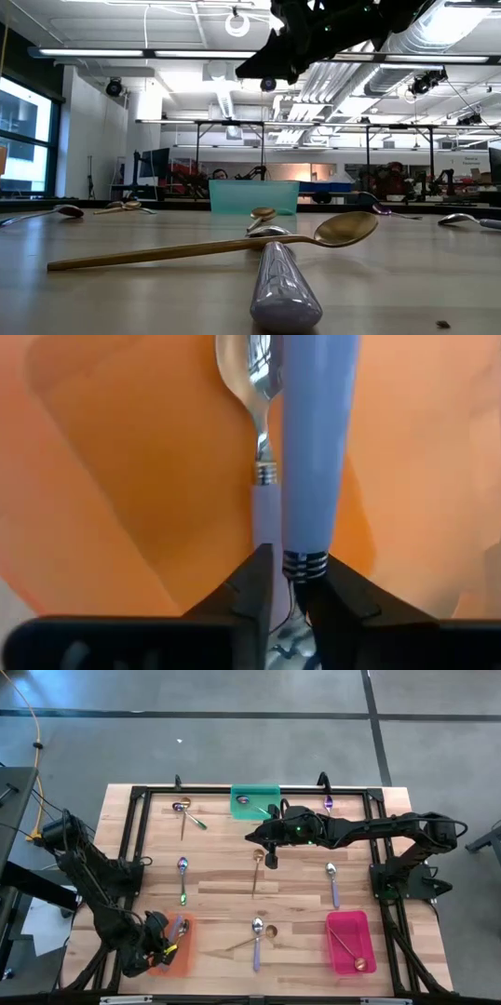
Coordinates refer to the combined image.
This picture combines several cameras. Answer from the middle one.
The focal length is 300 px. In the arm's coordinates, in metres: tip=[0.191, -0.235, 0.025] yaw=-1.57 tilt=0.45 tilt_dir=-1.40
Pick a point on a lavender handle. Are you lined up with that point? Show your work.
Lavender handle: at (312, 438)
Going straight down, the gripper lands at: (265, 538)
Error right in the picture: about -0.012 m, ignoring height (the point only appears right of the landing spot because of the viewpoint)
Error up in the picture: about 0.045 m
Picture right, in the arm's axes = (cos(yaw), sin(yaw)) = (cos(-1.57), sin(-1.57)) = (0.001, -1.000)
Picture up, in the arm's axes = (-sin(yaw), cos(yaw)) = (1.000, 0.001)
Move = error right * picture right + error up * picture up = -0.012 * (0.001, -1.000) + 0.045 * (1.000, 0.001) = (0.045, 0.012) m
Goal = tip + move = (0.191, -0.235) + (0.045, 0.012) = (0.236, -0.223) m
Length of the move = sqrt(0.045^2 + 0.012^2) = 0.047 m
Lined up (within 0.02 m)? 0.047 >= 0.02, so no
